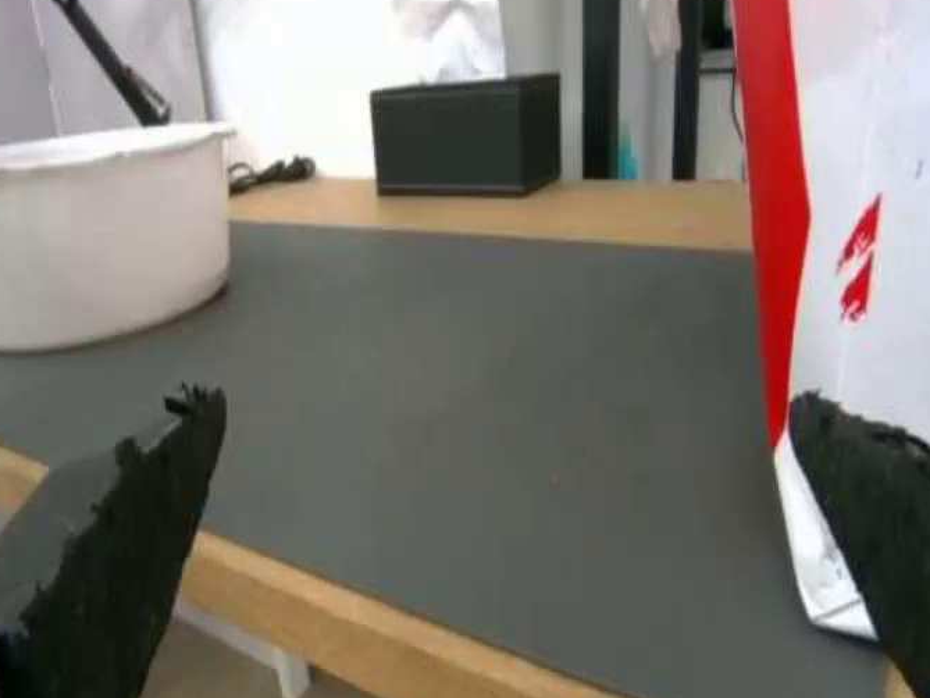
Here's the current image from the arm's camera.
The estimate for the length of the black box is 8.9 inches.
